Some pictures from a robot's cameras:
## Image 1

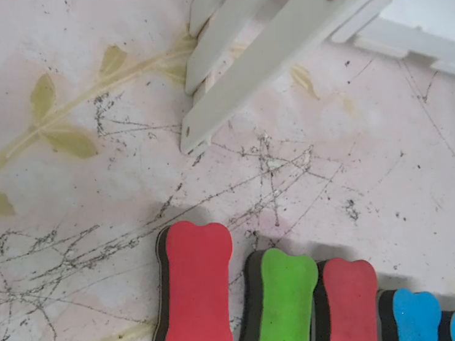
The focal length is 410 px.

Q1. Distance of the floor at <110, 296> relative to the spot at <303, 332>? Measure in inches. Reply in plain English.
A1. In the real scene, the spot at <303, 332> and the floor at <110, 296> are separated by 4.3 inches, point to point.

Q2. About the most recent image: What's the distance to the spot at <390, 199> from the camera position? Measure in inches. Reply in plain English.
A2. The estimated depth of the spot at <390, 199> from the camera is 11.9 inches.

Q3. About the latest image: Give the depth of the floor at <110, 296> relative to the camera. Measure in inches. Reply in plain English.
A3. The floor at <110, 296> appears at a camera distance of 8.3 inches.

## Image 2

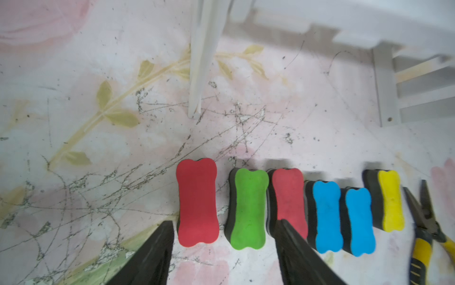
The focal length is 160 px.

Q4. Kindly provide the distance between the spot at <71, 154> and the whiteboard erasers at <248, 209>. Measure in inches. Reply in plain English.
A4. The segment joining the spot at <71, 154> and the whiteboard erasers at <248, 209> has a length of 6.6 inches.

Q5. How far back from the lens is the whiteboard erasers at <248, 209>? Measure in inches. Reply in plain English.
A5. From where the picture was taken, the whiteboard erasers at <248, 209> are about 6.1 inches away.

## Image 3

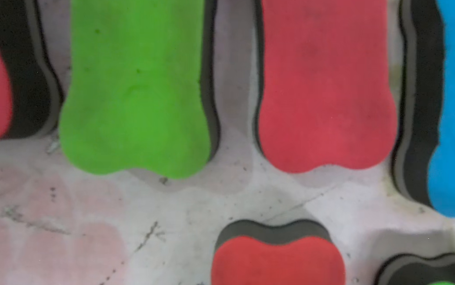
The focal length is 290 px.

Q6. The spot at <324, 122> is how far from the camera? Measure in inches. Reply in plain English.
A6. Along the camera's viewing axis, the spot at <324, 122> is 3.0 inches out.

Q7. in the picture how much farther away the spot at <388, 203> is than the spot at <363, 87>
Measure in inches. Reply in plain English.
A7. Measured from the camera, the spot at <388, 203> sits behind the spot at <363, 87> by 0.8 inches.

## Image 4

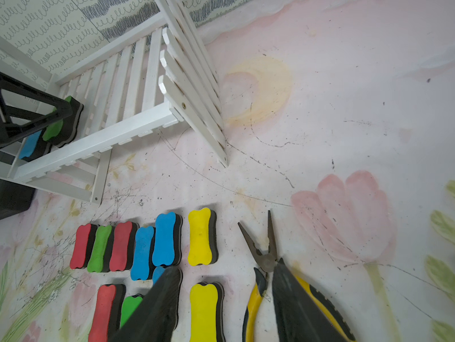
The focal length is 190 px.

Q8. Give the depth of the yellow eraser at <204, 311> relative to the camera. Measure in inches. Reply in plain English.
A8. Measured from the camera, the yellow eraser at <204, 311> is 9.1 inches away.

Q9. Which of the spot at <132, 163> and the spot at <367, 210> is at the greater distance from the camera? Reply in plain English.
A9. For the spot at <132, 163> versus the spot at <367, 210>, the deeper object is the spot at <132, 163>.

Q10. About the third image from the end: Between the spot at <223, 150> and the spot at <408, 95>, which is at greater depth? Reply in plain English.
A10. Of the spot at <223, 150> and the spot at <408, 95>, the one farther from the camera is the spot at <408, 95>.

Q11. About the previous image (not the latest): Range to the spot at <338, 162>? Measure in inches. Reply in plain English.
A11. Seen from the camera, the spot at <338, 162> lies at a depth of 3.0 inches.

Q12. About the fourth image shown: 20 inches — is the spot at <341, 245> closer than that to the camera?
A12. yes

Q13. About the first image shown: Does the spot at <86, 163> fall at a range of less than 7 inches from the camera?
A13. no

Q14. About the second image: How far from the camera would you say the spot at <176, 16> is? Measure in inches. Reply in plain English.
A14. The spot at <176, 16> lies at roughly 7.1 inches from the camera.

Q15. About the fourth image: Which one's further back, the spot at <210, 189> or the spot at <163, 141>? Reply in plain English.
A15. Comparing the spot at <210, 189> with the spot at <163, 141>, the object at greater depth is the spot at <163, 141>.

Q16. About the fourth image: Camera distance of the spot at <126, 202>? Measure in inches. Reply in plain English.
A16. The camera depth at the spot at <126, 202> is 14.6 inches.

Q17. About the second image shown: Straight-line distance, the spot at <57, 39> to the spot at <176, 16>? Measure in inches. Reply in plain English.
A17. The Euclidean distance from the spot at <57, 39> to the spot at <176, 16> measures 4.5 inches.

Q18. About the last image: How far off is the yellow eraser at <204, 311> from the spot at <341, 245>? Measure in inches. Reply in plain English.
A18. The yellow eraser at <204, 311> lies at a distance from the spot at <341, 245> of about 6.9 inches.

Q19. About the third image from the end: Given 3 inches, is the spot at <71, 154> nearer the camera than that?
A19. no

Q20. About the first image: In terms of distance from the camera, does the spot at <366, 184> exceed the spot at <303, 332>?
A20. yes

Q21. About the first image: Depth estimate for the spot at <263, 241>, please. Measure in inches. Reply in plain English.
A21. The camera sees the spot at <263, 241> at a depth of 10.1 inches.

